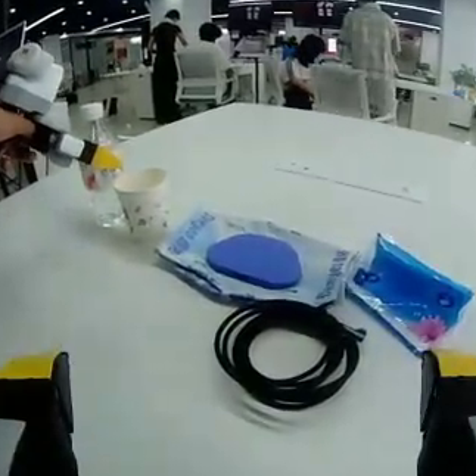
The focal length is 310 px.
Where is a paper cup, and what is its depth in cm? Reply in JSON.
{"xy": [142, 190], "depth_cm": 35.2}
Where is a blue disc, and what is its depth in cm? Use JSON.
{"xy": [257, 258], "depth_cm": 34.8}
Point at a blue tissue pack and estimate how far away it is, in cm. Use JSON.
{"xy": [417, 301], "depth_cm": 27.2}
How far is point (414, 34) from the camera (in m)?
4.170
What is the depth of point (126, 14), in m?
4.738
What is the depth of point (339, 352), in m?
0.238
